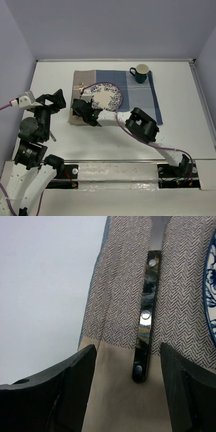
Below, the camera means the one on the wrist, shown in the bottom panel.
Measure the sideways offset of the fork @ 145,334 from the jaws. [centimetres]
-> Right 1.4 centimetres
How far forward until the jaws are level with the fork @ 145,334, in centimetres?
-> 0.9 centimetres
